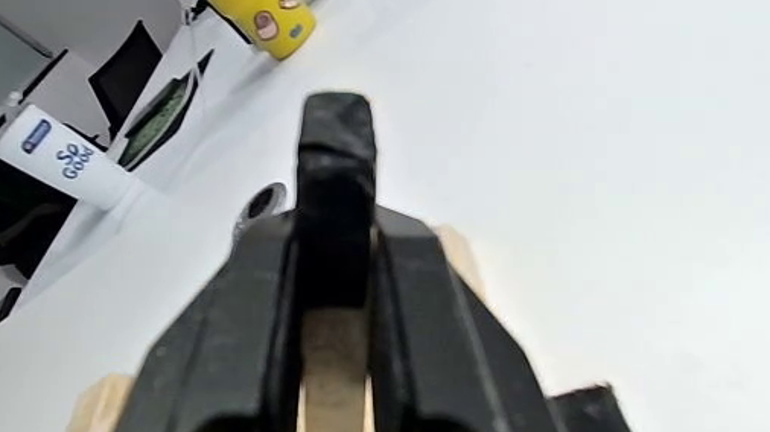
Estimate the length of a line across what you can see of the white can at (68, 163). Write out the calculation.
Real size ~ 7.9 cm
Endpoints: (54, 186), (84, 138)
Size in the image = sqrt((84 - 54)**2 + (186 - 138)**2) = 57 px
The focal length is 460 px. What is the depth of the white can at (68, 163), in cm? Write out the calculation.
Distance from the camera = focal length * real size / size in the image = 460 * 7.9 / 57 = 63.8 cm
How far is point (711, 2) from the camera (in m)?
0.18
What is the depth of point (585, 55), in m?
0.21
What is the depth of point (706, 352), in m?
0.12
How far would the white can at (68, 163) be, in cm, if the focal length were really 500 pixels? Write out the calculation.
Distance from the camera = focal length * real size / size in the image = 500 * 7.9 / 57 = 69.3 cm
